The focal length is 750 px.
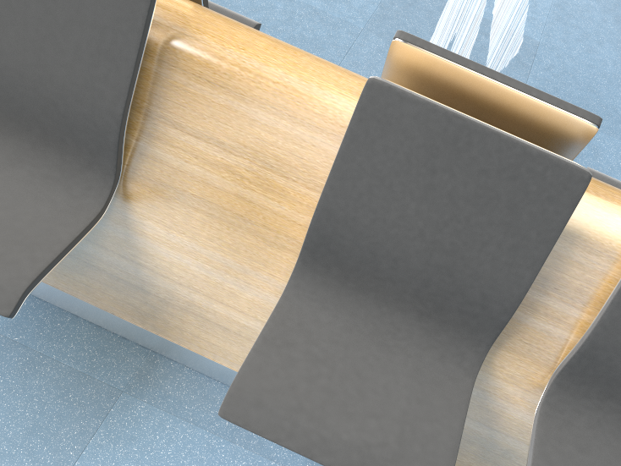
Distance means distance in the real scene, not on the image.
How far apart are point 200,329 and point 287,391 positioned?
0.47 metres

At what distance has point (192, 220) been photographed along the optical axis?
1.83 m

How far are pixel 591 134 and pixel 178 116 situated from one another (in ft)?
3.02

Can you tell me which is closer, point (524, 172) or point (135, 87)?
point (524, 172)

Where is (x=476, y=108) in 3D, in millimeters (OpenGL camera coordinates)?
(384, 287, -1728)

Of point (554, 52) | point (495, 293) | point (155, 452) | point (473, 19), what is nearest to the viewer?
point (495, 293)

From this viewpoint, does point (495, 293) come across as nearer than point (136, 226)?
Yes

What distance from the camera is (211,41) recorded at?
5.46 feet

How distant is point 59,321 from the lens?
2.02 m

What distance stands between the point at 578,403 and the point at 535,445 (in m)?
0.16

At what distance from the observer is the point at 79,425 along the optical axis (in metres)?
1.84

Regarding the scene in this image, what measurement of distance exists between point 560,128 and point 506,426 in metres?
0.73

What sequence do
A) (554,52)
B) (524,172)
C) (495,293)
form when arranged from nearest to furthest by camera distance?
1. (524,172)
2. (495,293)
3. (554,52)

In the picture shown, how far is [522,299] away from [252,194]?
25.8 inches

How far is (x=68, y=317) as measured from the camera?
80.0 inches

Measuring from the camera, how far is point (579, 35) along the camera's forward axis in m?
3.62

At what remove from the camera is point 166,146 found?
5.79 feet

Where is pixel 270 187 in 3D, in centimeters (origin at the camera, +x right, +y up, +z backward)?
(-9, 10, -173)

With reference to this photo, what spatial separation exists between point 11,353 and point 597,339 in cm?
142

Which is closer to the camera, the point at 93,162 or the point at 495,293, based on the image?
the point at 495,293

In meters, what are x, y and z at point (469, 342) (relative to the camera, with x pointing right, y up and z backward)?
(0.37, -0.25, -1.71)

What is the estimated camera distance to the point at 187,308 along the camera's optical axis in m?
1.94

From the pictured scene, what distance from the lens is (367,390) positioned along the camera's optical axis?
1.62 m
